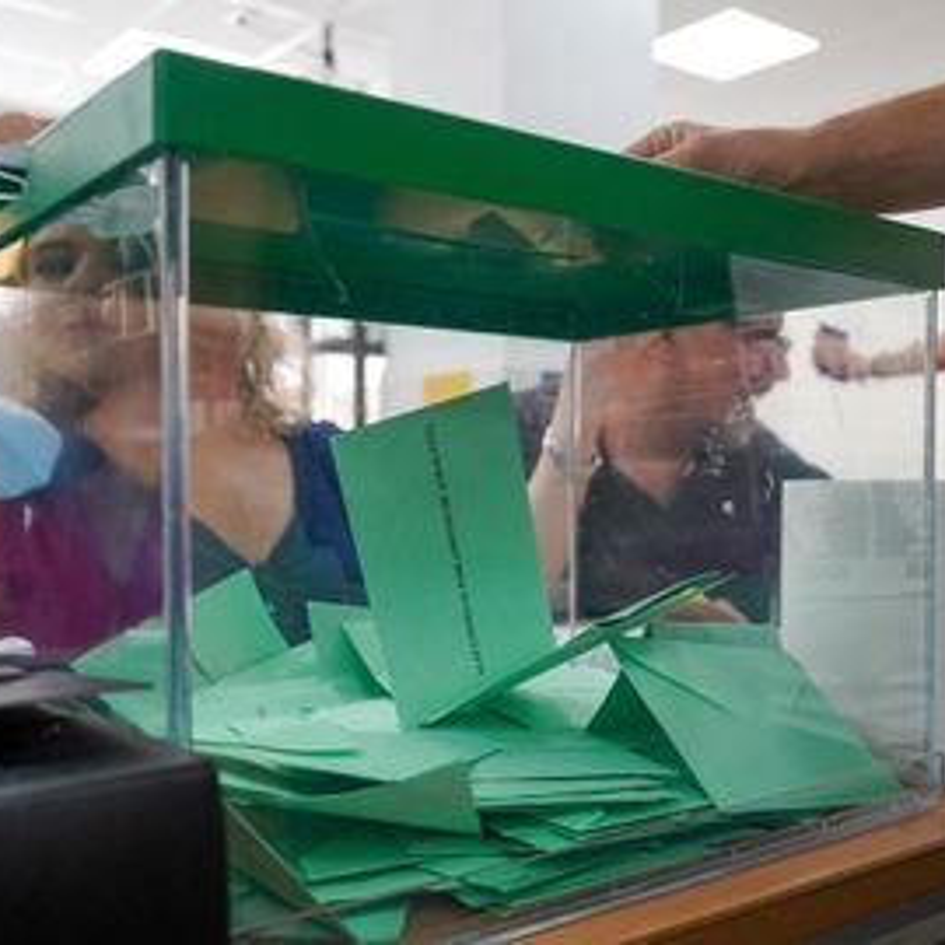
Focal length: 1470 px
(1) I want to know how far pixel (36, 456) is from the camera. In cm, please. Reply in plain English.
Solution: Its depth is about 76.6 cm.
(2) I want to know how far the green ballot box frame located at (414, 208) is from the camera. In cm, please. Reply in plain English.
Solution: Its depth is about 72.4 cm.
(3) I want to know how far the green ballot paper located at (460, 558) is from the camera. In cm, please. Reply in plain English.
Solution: Its depth is about 80.2 cm.
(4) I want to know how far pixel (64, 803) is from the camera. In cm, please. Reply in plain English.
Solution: Its depth is about 52.2 cm.
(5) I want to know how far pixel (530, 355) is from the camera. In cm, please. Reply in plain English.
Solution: Its depth is about 112.0 cm.
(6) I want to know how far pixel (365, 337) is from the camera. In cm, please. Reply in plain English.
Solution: Its depth is about 100.9 cm.
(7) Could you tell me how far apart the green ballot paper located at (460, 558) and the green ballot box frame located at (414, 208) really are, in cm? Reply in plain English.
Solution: Somewhere around 19.4 cm.
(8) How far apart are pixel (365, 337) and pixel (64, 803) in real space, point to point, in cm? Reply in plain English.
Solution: The distance is about 53.3 cm.
